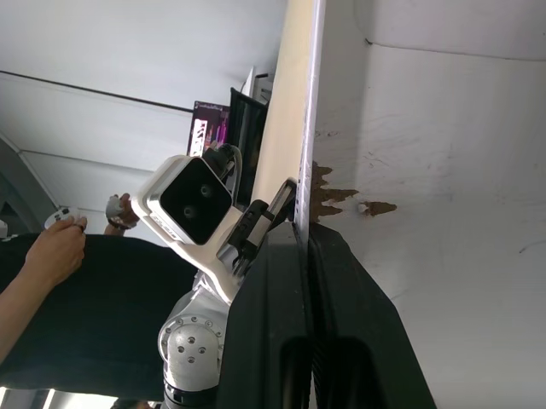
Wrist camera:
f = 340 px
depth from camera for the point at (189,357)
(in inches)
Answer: 10.5 inches
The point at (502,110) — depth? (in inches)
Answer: 4.3 inches
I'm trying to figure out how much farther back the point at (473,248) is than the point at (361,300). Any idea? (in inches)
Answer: 1.7 inches
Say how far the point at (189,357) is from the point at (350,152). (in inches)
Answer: 9.0 inches
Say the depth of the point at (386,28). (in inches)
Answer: 4.3 inches
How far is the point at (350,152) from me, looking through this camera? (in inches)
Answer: 4.2 inches
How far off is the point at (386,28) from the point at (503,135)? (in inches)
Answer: 2.1 inches
